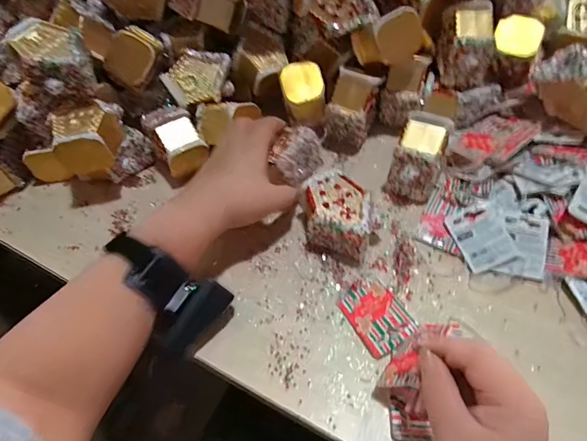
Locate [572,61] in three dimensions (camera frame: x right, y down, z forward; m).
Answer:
(0.264, -0.151, 0.380)

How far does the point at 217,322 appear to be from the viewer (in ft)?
1.155

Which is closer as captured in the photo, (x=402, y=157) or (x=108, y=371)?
(x=108, y=371)

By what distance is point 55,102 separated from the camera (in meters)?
0.422

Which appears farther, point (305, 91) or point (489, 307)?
point (305, 91)

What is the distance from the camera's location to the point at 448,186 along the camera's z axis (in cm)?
41.5

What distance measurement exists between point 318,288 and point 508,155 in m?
0.228

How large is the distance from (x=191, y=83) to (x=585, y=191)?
421mm

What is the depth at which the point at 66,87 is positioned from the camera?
40.4cm

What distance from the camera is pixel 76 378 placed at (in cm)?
28.5

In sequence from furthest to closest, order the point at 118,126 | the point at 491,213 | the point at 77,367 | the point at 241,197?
the point at 118,126 > the point at 491,213 > the point at 241,197 > the point at 77,367

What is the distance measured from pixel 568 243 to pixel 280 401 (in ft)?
0.964

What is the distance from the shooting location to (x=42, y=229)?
1.427 ft

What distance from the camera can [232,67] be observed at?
1.638 feet

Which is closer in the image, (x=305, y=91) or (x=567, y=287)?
(x=567, y=287)

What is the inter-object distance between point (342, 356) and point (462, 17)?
14.75 inches

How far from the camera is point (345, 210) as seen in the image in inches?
14.62

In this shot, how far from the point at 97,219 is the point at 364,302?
29.6 centimetres

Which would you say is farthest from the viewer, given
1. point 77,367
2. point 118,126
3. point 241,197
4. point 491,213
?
point 118,126

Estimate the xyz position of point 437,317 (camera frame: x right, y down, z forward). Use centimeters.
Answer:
(12.4, 8.3, 34.6)

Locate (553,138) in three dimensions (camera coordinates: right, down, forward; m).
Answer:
(0.266, -0.084, 0.410)

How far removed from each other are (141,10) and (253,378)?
467 mm

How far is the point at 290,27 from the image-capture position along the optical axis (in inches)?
18.90
